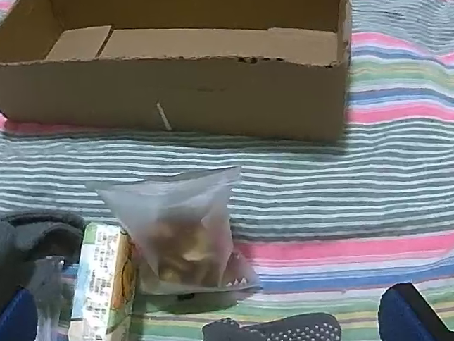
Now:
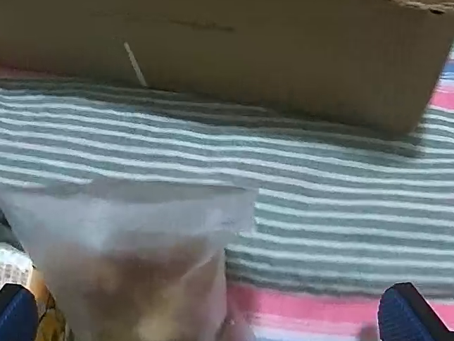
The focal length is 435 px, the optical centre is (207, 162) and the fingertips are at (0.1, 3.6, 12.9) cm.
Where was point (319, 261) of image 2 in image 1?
[287, 219]
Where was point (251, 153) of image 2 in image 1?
[241, 161]
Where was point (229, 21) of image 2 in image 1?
[221, 85]
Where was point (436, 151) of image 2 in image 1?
[356, 149]
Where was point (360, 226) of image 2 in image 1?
[310, 197]
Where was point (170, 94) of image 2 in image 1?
[187, 133]
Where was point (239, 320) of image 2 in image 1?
[241, 258]
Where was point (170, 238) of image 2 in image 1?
[199, 195]
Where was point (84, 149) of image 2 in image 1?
[136, 169]
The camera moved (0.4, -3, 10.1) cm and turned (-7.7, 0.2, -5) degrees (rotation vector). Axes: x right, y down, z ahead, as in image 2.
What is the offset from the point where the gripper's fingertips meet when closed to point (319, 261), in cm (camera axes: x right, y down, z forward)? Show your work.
Same point in image 1: (287, 219)
Lens distortion: small
Corrected for the turn = (287, 219) rotated by (7.7, -0.2, 5) degrees = (282, 167)
Disparity in y = 167 - 261 = -94 px
Pixels from centre = 167 - 162 = 5 px
Depth = (focal length · move down - pixels from centre · move ahead) / disparity = (435 · (-3) - 5 · 10.1) / (-94) = (-1305 - 50.5) / (-94) = -1355.5 / (-94) = 14.4 cm
Right of the camera ≈ 3.9 cm
Down from the camera ≈ 3.4 cm
Offset = (right, down, depth) - fingertips = (3.9, 3.4, 14.4) - (0.1, 3.6, 12.9) = (3.8, -0.2, 1.5) cm
Would closing now pinch that exact spot? maybe
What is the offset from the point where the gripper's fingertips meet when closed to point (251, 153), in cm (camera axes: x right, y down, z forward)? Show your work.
Same point in image 1: (241, 161)
Lens distortion: small
Corrected for the turn = (241, 161) rotated by (7.7, -0.2, 5) degrees = (242, 105)
Disparity in y = 105 - 153 = -48 px
Pixels from centre = 105 - 162 = -57 px
Depth = (focal length · move down - pixels from centre · move ahead) / disparity = (435 · (-3) - (-57) · 10.1) / (-48) = (-1305 - (-575.7)) / (-48) = -729.3 / (-48) = 15.2 cm
Right of the camera = (x - centre x) · depth / focal length = (251 - 207) · 15.2 / 435 = 1.5 cm
Down from the camera = (y - centre y) · depth / focal length = (153 - 162) · 15.2 / 435 = -0.3 cm
Offset = (right, down, depth) - fingertips = (1.5, -0.3, 15.2) - (0.1, 3.6, 12.9) = (1.4, -3.9, 2.3) cm
Would closing now pinch that exact spot? no
